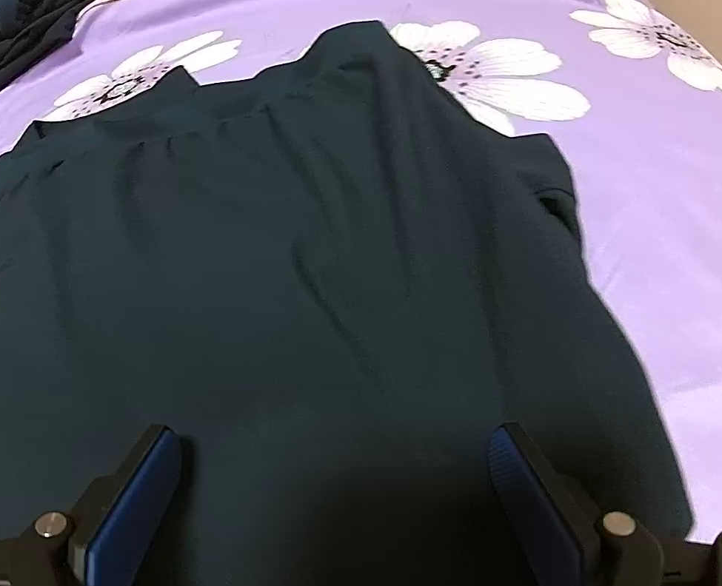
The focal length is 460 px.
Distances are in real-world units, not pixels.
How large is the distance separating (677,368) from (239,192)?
0.193 m

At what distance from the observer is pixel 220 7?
504 millimetres

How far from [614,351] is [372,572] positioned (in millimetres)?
91

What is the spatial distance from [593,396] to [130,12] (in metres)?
0.685

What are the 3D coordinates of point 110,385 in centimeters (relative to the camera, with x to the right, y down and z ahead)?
(-8.1, 3.0, 12.9)

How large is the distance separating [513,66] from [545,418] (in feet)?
0.974

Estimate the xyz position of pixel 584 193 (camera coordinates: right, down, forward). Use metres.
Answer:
(0.114, -0.051, 0.208)

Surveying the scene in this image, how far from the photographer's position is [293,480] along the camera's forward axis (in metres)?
0.108

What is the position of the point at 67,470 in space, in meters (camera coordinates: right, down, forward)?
(-0.090, 0.054, 0.111)

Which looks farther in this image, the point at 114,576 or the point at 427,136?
the point at 427,136

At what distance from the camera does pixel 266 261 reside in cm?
15.6

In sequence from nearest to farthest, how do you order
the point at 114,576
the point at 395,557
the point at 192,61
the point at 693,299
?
the point at 114,576
the point at 395,557
the point at 693,299
the point at 192,61

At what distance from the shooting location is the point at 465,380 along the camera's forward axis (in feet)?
0.407

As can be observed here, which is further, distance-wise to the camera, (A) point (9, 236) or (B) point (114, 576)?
(A) point (9, 236)

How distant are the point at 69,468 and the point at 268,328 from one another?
0.079 m

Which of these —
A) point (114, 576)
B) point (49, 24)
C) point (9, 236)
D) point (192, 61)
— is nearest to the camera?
point (114, 576)

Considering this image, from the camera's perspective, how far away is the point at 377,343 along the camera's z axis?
0.133m

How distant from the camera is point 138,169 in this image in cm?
21.4

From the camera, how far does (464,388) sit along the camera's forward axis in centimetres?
12.3

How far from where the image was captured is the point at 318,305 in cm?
14.3

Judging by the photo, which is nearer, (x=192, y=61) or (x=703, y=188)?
(x=703, y=188)

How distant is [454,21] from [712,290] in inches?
14.25

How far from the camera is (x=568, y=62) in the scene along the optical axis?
1.032ft
